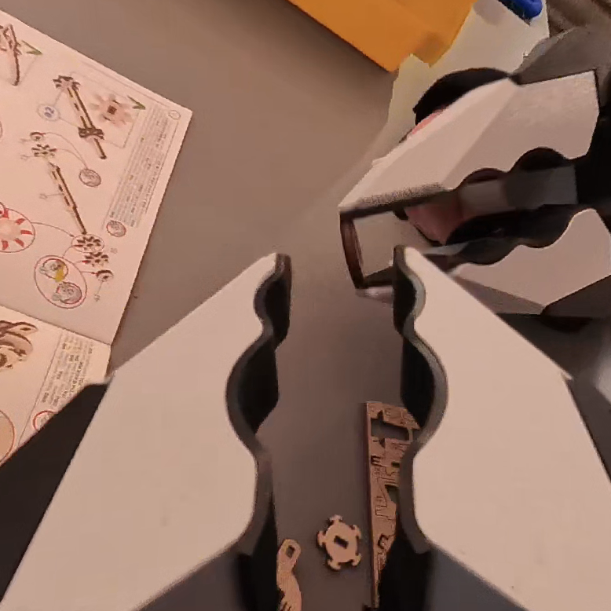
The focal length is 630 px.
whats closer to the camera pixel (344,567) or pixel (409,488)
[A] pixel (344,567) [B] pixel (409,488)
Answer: B
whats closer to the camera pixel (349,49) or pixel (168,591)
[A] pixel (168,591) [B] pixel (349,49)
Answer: A
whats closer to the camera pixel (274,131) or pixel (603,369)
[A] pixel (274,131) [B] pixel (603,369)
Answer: A
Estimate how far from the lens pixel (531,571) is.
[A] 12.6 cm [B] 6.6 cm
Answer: B
